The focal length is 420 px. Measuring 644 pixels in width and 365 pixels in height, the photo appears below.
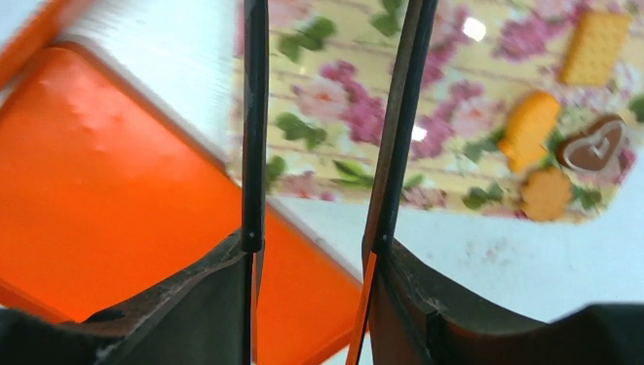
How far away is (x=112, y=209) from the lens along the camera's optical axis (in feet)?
0.996

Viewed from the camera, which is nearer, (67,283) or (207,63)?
(207,63)

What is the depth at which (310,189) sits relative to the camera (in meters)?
0.301

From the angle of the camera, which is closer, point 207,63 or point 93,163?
point 207,63

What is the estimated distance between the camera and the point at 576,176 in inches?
13.03

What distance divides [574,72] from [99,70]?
0.298m

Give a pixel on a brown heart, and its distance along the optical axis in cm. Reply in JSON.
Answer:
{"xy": [593, 145], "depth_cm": 30.7}

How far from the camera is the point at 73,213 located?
0.991 feet

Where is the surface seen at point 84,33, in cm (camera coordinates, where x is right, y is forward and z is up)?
(-14.0, 24.6, 8.8)

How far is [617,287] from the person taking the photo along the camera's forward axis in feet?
1.334

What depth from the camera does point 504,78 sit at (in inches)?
11.11

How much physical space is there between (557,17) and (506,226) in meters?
0.167

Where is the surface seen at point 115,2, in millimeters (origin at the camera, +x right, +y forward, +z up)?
(-118, 240, 103)

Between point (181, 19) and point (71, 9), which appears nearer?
point (71, 9)

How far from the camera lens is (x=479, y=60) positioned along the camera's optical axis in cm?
27.4

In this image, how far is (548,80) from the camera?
0.286 m

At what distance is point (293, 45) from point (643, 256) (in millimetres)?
373

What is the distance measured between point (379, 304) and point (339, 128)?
7.58 inches
